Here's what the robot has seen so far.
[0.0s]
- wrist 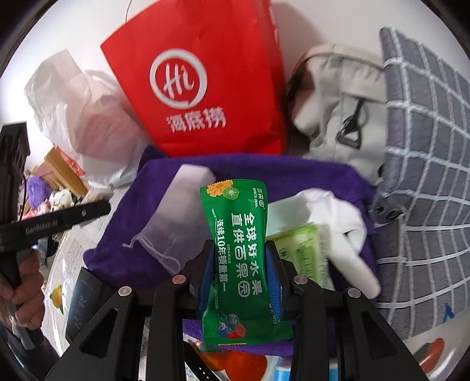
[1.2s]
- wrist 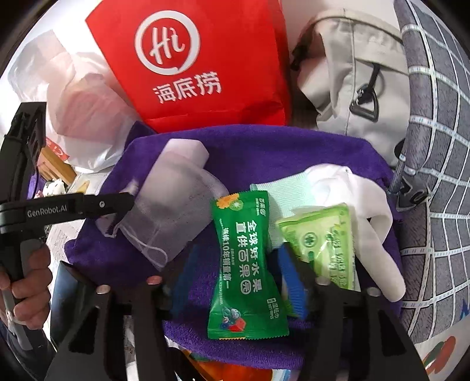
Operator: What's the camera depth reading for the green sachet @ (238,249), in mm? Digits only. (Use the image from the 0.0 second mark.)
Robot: 107
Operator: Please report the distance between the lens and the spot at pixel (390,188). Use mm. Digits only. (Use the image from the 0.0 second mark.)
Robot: 126
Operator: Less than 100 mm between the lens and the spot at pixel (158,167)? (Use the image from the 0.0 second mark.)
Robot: No.
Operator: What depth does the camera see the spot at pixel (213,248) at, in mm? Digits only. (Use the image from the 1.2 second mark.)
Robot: 159
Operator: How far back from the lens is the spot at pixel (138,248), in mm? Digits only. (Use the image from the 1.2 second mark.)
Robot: 154
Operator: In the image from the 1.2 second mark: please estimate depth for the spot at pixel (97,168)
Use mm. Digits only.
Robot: 260
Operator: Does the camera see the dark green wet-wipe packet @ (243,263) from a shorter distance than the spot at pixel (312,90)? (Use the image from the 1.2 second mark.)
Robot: Yes.
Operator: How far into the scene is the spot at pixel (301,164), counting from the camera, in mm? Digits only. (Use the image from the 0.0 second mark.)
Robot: 215
